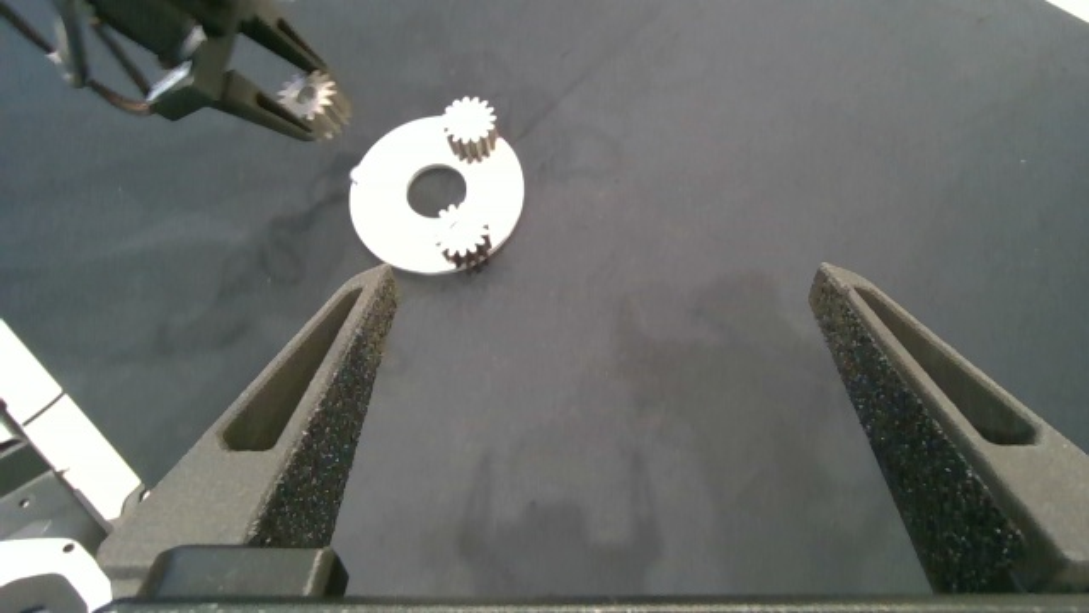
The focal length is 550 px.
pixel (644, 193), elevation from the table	0 millimetres
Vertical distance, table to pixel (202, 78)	156 millimetres
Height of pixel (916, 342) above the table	297 millimetres
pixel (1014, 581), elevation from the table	316 millimetres
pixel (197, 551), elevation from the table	324 millimetres
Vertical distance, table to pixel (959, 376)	303 millimetres
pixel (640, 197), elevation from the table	0 millimetres
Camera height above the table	393 millimetres
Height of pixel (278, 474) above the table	317 millimetres
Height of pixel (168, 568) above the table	326 millimetres
